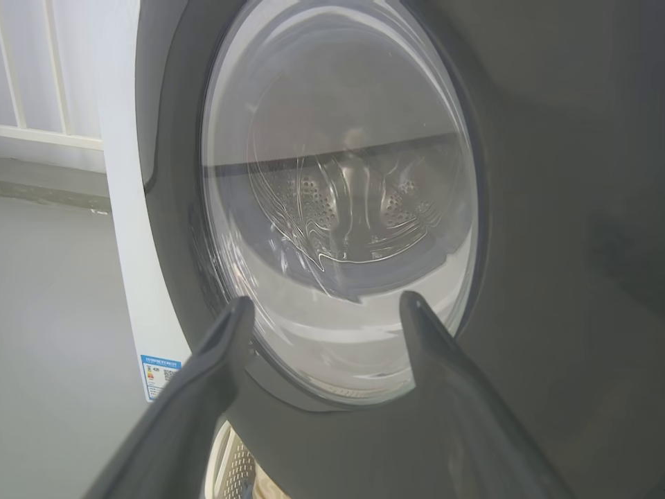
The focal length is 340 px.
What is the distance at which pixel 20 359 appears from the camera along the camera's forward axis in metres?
0.649

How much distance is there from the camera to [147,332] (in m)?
0.512

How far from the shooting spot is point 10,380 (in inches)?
23.76

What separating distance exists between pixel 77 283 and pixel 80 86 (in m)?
0.781

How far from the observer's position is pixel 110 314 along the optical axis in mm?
810

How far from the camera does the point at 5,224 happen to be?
1.100 m

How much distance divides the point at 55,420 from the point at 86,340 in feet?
0.670

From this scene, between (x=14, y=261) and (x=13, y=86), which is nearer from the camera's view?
(x=14, y=261)

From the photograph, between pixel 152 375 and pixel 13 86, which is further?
pixel 13 86

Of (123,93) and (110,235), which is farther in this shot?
(110,235)

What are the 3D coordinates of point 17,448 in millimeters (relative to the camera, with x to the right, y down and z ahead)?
(-491, 309, 499)

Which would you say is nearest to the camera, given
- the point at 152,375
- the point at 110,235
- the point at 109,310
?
the point at 152,375

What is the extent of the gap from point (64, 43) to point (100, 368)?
3.788ft

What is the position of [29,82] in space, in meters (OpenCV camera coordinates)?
(-1.079, -0.596, 1.210)

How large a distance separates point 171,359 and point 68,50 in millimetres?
1250

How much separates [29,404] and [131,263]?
0.373 m

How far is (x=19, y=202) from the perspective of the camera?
1264 mm

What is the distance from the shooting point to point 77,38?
1134mm

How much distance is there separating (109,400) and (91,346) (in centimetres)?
16.8

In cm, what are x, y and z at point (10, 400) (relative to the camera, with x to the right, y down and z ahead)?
(-56.6, 26.4, 56.9)

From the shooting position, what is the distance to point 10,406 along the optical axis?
1.829ft

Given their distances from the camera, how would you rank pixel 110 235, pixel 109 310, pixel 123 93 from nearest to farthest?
pixel 123 93 → pixel 109 310 → pixel 110 235

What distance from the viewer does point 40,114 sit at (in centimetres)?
126.0
